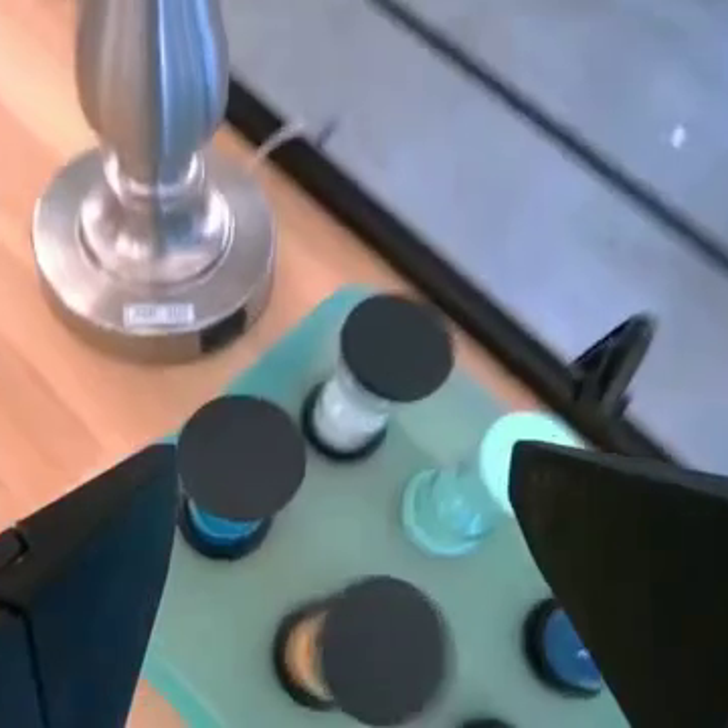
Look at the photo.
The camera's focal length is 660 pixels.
The round black cap seen at [399, 350] sits 15.5 centimetres from the gripper's fingertips.
In the left-right direction, the black top cap seen at [241, 451] is displaced from the claw by 2.9 centimetres to the left.
The black top cap seen at [241, 451] sits 23.3 centimetres from the camera.
